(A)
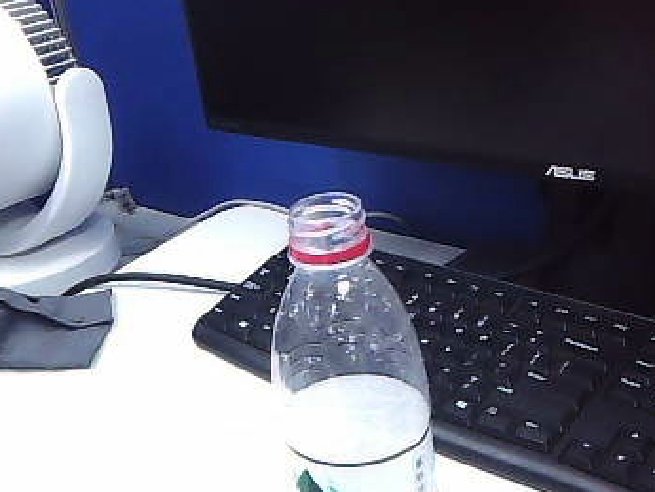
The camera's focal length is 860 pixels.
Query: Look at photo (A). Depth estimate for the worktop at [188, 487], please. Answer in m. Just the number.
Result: 0.521
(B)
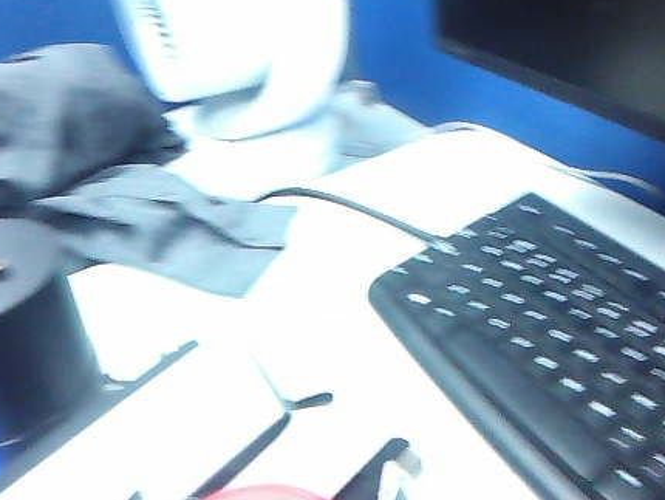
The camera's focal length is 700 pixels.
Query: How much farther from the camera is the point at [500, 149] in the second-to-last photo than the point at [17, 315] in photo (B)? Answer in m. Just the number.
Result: 0.367
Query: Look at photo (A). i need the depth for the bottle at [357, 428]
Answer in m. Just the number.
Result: 0.334
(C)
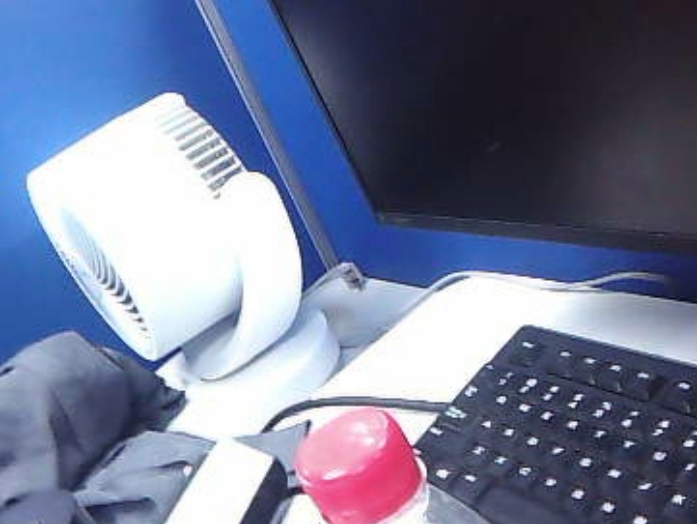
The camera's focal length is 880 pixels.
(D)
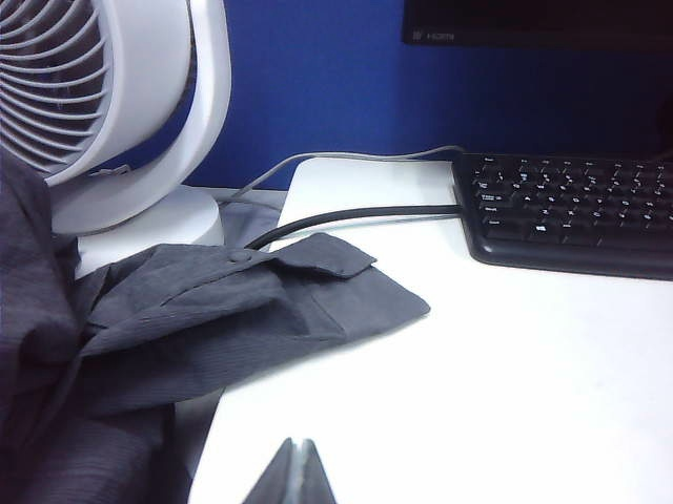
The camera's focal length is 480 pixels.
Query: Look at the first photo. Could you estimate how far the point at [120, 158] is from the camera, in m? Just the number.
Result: 1.051
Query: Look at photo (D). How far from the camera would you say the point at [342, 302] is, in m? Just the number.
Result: 0.265
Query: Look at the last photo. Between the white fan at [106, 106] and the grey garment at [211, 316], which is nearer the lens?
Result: grey garment
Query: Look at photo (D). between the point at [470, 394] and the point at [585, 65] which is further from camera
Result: point at [585, 65]
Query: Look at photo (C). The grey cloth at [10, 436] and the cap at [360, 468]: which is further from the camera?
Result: grey cloth
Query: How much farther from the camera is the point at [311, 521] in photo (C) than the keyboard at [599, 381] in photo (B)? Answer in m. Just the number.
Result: 0.201
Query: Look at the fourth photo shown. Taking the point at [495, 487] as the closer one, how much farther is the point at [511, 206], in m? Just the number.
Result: 0.165
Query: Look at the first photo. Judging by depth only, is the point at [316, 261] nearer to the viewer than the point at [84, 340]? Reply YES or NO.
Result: YES
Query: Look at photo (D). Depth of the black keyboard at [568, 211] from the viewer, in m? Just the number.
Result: 0.340
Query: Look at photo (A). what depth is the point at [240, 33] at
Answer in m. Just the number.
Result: 0.649
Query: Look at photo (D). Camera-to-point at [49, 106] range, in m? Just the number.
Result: 0.261
